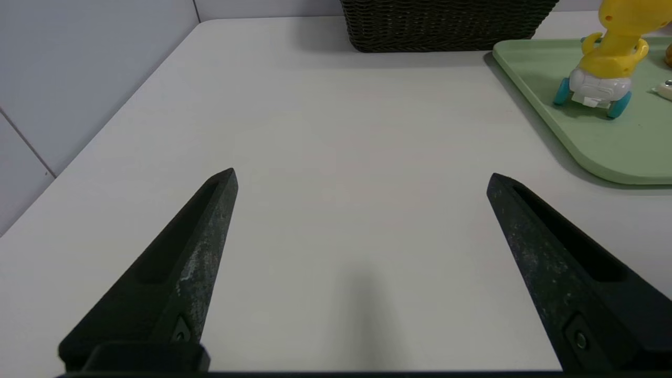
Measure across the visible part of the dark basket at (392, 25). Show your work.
Real size ≈ 23.5 cm
Edge pixels: (347, 25), (538, 25)
Apparent size = 538 - 347 = 191 px
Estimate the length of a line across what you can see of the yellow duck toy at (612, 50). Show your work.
Real size ≈ 5.3 cm
Edge pixels: (585, 37), (637, 63)
Apparent size = sqrt((637 - 585)^2 + (63 - 37)^2) = 58 px
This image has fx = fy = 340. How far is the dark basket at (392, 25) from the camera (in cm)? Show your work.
Distance from the camera = focal length * real size / apparent size = 340 * 23.5 / 191 = 41.8 cm
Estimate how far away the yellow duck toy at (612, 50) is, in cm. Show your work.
Distance from the camera = focal length * real size / apparent size = 340 * 5.3 / 58 = 31.1 cm
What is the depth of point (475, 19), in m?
0.407
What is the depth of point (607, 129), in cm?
29.6
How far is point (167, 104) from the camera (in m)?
0.374
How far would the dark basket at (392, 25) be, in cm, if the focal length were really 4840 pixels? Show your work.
Distance from the camera = focal length * real size / apparent size = 4840 * 23.5 / 191 = 595.5 cm
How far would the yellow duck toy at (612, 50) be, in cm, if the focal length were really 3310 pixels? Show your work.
Distance from the camera = focal length * real size / apparent size = 3310 * 5.3 / 58 = 302.5 cm
